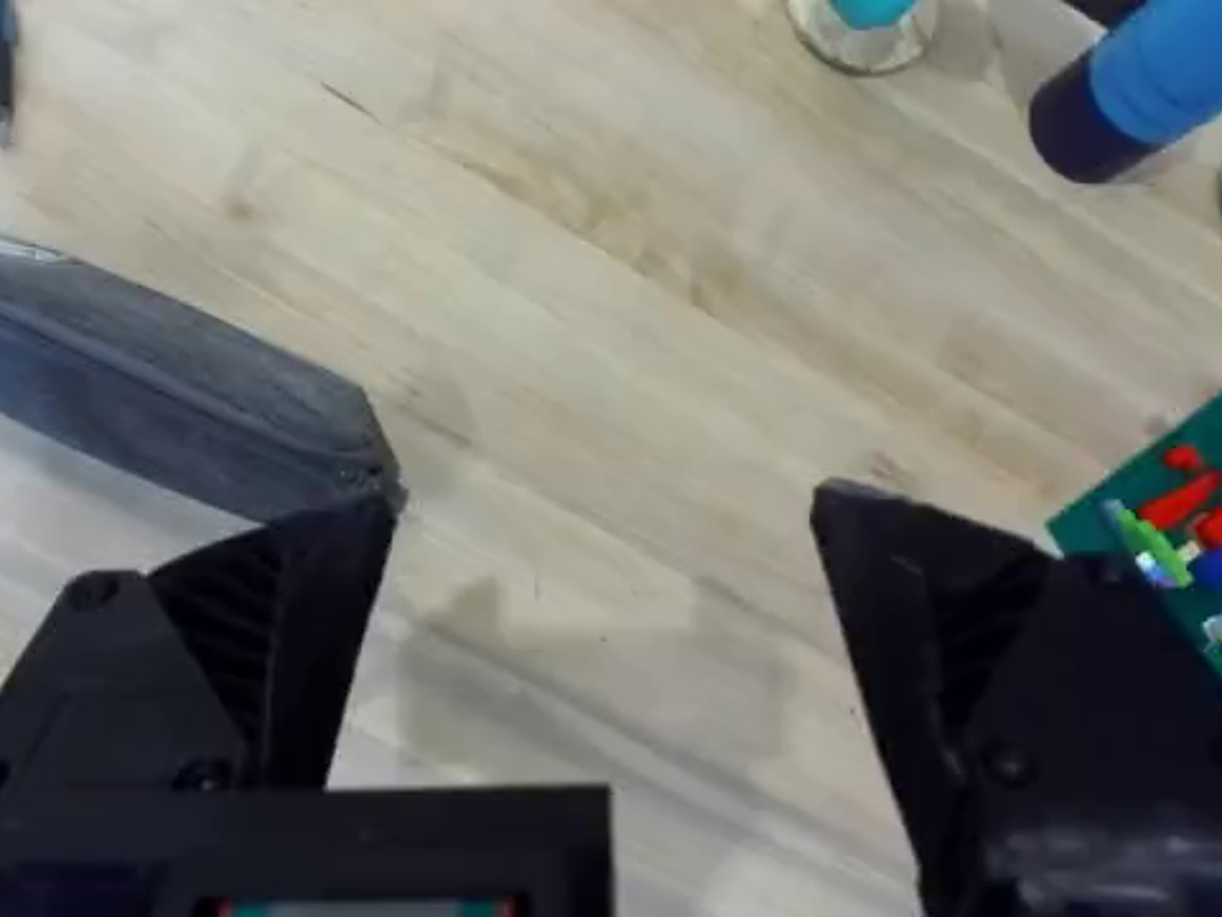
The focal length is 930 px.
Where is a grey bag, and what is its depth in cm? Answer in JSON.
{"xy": [108, 365], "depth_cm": 37.7}
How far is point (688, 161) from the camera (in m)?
0.539
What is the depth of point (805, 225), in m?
0.547
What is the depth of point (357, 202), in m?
0.500
